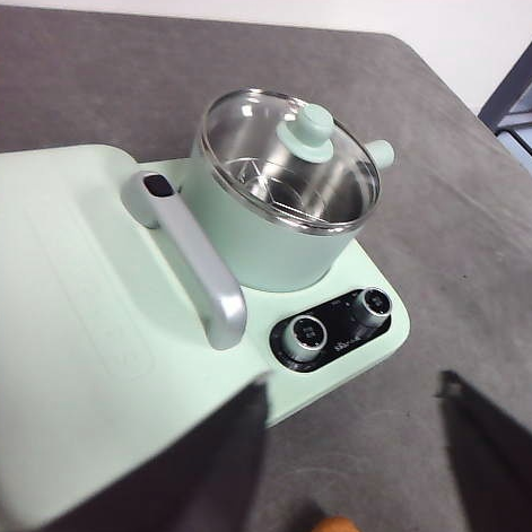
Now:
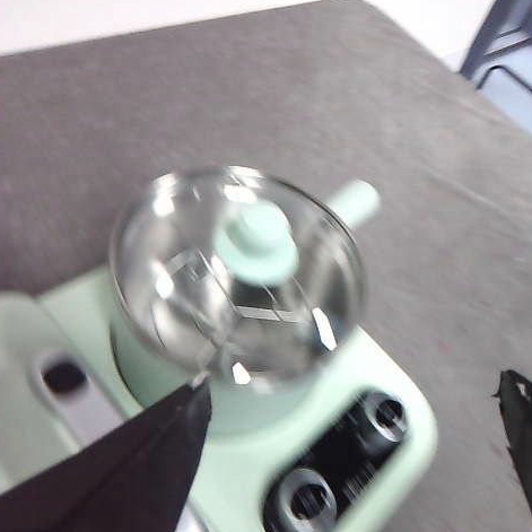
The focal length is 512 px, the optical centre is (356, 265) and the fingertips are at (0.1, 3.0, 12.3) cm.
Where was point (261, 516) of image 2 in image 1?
[270, 341]
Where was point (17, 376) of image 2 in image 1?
[115, 196]
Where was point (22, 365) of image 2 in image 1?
[119, 188]
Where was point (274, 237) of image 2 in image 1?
[325, 128]
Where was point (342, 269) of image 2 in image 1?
[361, 189]
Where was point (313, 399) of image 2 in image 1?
[317, 281]
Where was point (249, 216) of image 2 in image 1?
[308, 111]
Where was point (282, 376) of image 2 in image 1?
[308, 223]
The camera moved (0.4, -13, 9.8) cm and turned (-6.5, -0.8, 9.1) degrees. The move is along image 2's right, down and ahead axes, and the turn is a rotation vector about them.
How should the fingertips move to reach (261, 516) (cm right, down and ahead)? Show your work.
In image 1: (270, 341)
Lens distortion: small
Corrected for the turn = (270, 341) rotated by (6.5, 0.8, -9.1) degrees = (287, 294)
Parallax in y = 294 - 516 = -222 px
Pixels from centre = 294 - 265 = 29 px
Depth = (focal length * move down - pixels from centre * move ahead) / parallax = (512 * (-13) - 29 * 9.8) / (-222) = (-6656 - 284.2) / (-222) = -6940.2 / (-222) = 31.3 cm
Right of the camera = (x - centre x) * depth / focal length = (261 - 356) * 31.3 / 512 = -5.8 cm
Down from the camera = (y - centre y) * depth / focal length = (516 - 265) * 31.3 / 512 = 15.3 cm
Offset = (right, down, depth) - fingertips = (-5.8, 15.3, 31.3) - (0.1, 3.0, 12.3) = (-5.9, 12.3, 19.0) cm
Between the fingers? no
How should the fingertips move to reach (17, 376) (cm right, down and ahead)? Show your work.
In image 1: (115, 196)
Lens distortion: small
Corrected for the turn = (115, 196) rotated by (6.5, 0.8, -9.1) degrees = (107, 176)
Parallax in y = 176 - 376 = -200 px
Pixels from centre = 176 - 265 = -89 px
Depth = (focal length * move down - pixels from centre * move ahead) / parallax = (512 * (-13) - (-89) * 9.8) / (-200) = (-6656 - (-872.2)) / (-200) = -5783.8 / (-200) = 28.9 cm
Right of the camera = (x - centre x) * depth / focal length = (17 - 356) * 28.9 / 512 = -19.1 cm
Down from the camera = (y - centre y) * depth / focal length = (376 - 265) * 28.9 / 512 = 6.3 cm
Offset = (right, down, depth) - fingertips = (-19.1, 6.3, 28.9) - (0.1, 3.0, 12.3) = (-19.2, 3.3, 16.6) cm
Between the fingers? no
